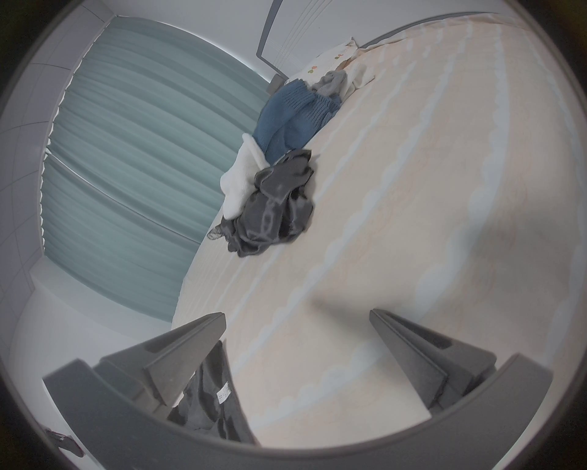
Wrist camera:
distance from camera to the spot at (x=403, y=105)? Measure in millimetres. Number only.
133
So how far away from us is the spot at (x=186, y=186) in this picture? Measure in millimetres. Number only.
1277
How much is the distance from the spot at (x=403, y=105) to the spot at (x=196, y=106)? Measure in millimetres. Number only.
1586
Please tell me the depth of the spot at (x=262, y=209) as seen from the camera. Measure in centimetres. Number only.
20.7
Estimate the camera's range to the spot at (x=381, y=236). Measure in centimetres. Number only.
10.6
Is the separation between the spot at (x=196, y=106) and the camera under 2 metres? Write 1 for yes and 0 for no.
1
